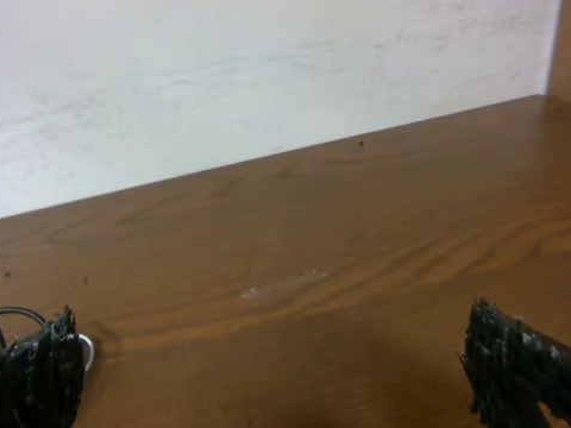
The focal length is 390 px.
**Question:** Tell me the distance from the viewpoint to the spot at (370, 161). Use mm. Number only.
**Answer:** 549

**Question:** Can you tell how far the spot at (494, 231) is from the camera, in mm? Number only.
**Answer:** 380

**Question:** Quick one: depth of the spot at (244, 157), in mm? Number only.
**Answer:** 617

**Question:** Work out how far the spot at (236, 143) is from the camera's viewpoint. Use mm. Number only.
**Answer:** 603

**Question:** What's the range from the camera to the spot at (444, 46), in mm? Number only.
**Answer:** 601

